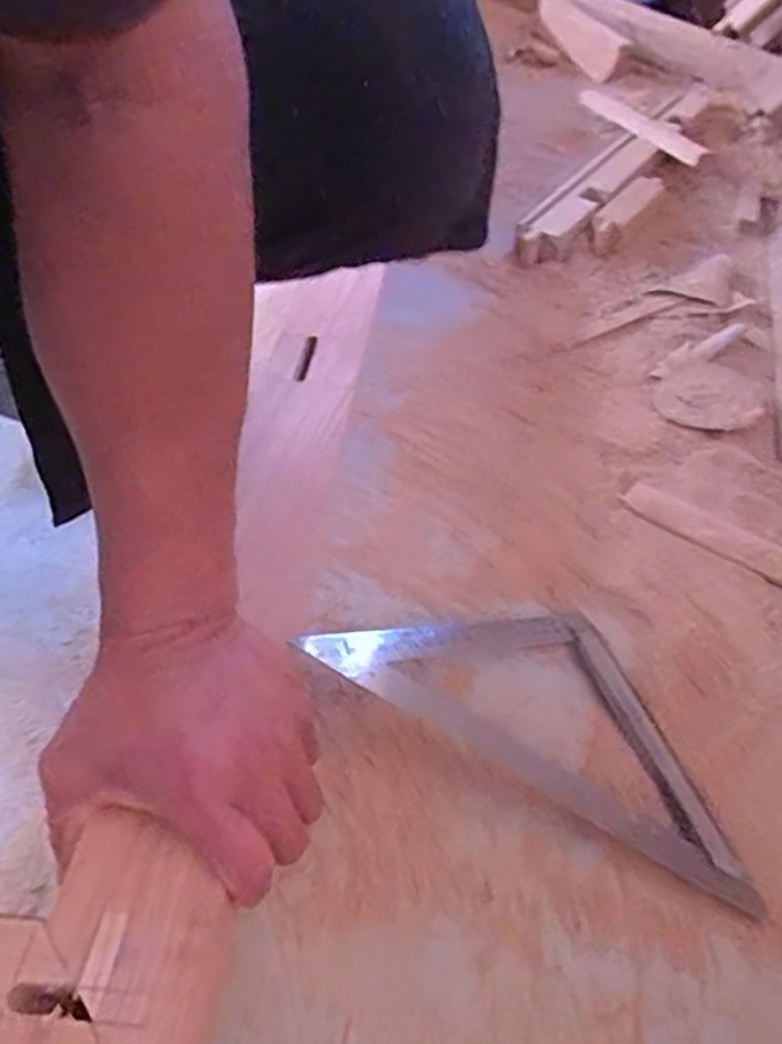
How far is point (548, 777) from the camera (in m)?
0.48
